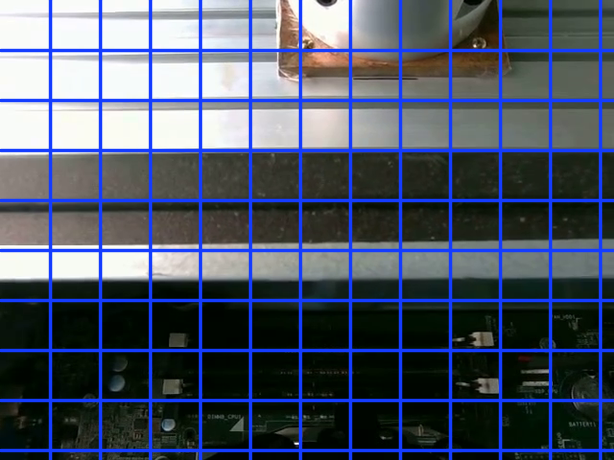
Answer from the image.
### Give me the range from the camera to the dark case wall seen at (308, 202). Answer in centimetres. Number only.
5.3

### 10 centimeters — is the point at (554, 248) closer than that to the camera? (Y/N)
Y.

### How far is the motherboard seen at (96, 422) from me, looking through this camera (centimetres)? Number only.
18.1

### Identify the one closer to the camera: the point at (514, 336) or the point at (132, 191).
point at (132, 191)

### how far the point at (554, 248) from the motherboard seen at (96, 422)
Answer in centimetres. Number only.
20.8

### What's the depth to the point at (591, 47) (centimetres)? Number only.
27.0

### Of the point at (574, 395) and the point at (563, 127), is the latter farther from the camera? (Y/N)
Y.

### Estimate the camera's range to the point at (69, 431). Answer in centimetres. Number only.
17.9

